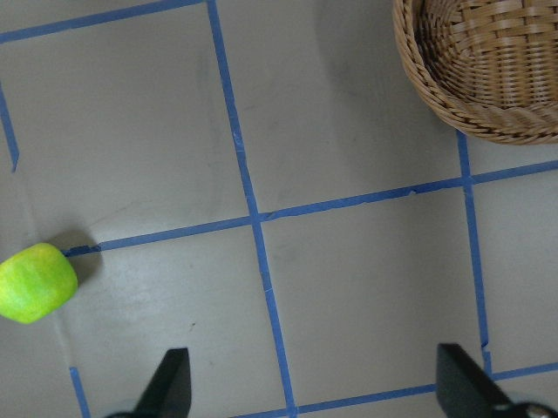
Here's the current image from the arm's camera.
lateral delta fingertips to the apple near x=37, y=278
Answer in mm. Centering the tool tip on the apple near x=37, y=278 calls for a sideways translation of 252 mm left.
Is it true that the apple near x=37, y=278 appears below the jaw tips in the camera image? No.
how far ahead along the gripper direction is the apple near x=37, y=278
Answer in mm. Looking down the gripper's axis, the fingertips are behind the apple near x=37, y=278 by 235 mm.
